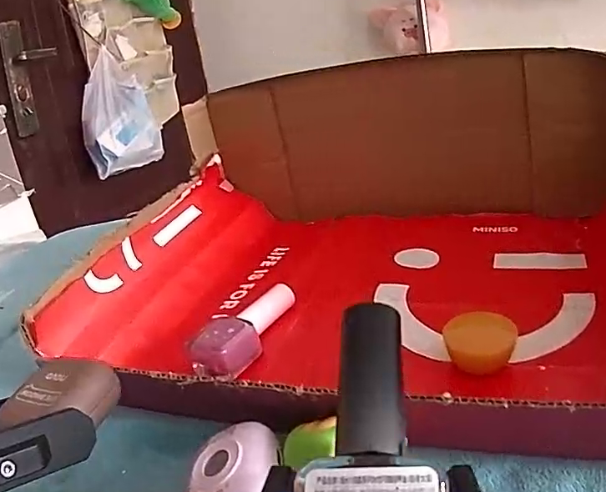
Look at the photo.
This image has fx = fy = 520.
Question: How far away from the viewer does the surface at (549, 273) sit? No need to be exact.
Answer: 31 cm.

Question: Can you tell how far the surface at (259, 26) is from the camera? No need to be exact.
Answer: 148 cm or so.

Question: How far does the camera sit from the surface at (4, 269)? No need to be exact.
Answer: I'd say 63 cm.

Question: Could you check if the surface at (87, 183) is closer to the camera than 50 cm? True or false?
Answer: false

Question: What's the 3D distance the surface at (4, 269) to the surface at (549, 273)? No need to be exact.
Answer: Best guess: 67 cm.

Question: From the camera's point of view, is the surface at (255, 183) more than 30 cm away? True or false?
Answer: true

